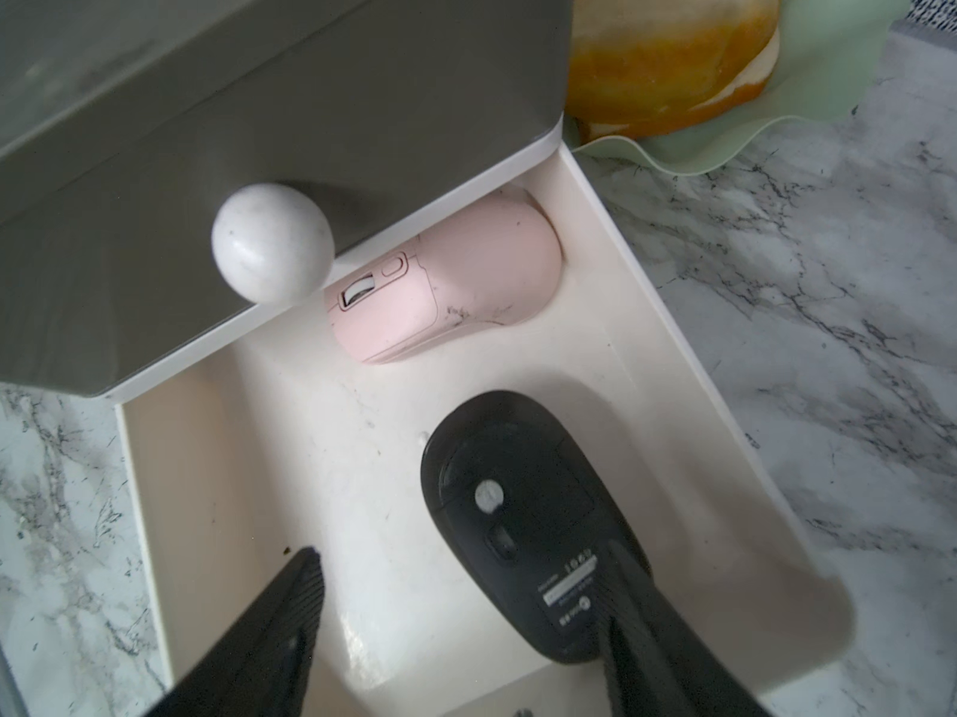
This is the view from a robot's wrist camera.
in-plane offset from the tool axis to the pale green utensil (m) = right by 0.217; up by 0.136
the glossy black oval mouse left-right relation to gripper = right
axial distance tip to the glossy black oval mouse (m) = 0.040
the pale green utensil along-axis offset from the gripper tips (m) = 0.219
